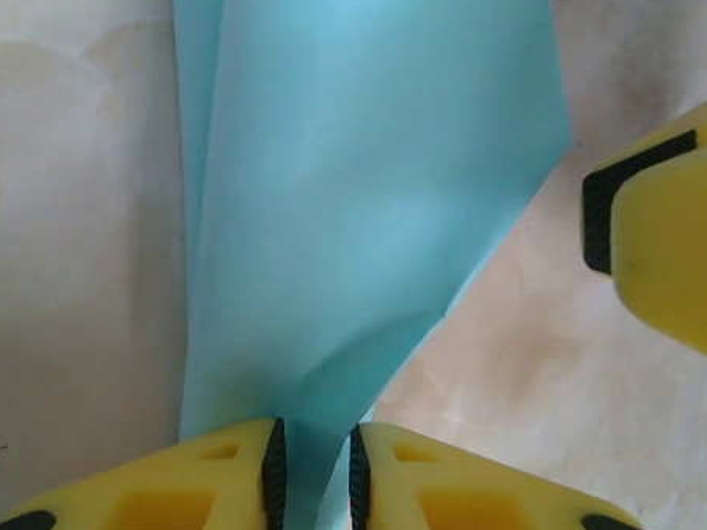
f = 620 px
In camera coordinates, the folded paper near (369, 126) has a depth of 10.0 cm.
The image puts the spot at (148, 154) at a depth of 8.2 cm.
As the crow flies, the spot at (492, 431) to the spot at (249, 401) is 5.9 cm.
Seen from the camera, the spot at (249, 401) lies at a depth of 9.0 cm.
